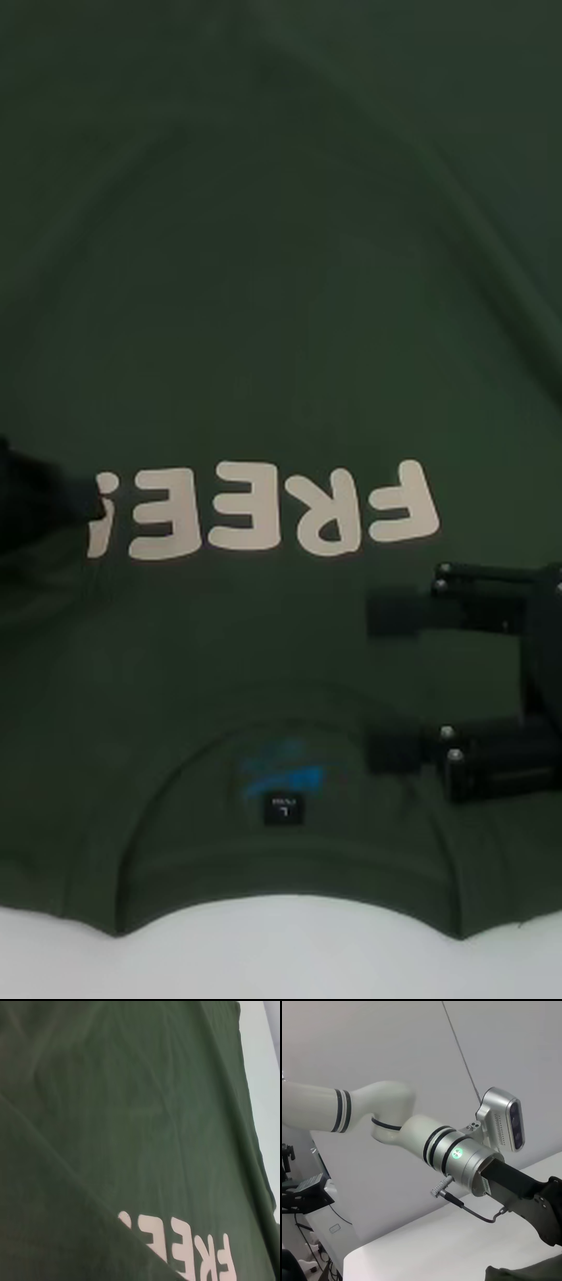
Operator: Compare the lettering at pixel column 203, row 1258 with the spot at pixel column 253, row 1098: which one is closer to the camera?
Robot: the lettering at pixel column 203, row 1258
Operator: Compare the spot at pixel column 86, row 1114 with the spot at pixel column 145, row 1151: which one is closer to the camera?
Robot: the spot at pixel column 86, row 1114
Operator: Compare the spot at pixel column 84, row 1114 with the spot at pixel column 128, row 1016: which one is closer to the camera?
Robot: the spot at pixel column 84, row 1114
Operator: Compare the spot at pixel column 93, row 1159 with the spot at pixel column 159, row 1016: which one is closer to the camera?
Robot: the spot at pixel column 93, row 1159
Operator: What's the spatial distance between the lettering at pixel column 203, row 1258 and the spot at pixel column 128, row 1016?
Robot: 218 millimeters
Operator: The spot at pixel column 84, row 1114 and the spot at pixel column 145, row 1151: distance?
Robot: 66 millimeters
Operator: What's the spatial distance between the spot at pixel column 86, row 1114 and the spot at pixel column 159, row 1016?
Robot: 181 millimeters
